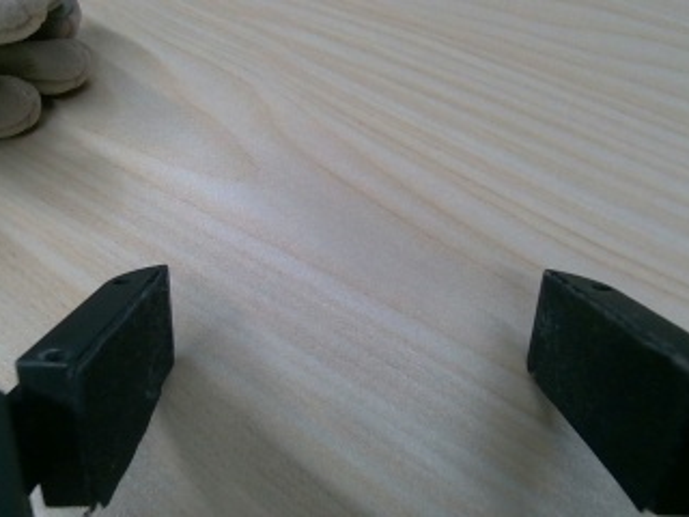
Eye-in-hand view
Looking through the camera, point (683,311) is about 11.9 centimetres away.
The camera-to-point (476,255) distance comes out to 12.2 centimetres.
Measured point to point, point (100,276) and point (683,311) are 14.2 centimetres apart.
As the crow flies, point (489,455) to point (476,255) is 4.7 centimetres.
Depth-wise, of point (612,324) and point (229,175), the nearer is point (612,324).
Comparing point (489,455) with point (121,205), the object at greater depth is point (121,205).
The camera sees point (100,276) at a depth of 11.0 centimetres.
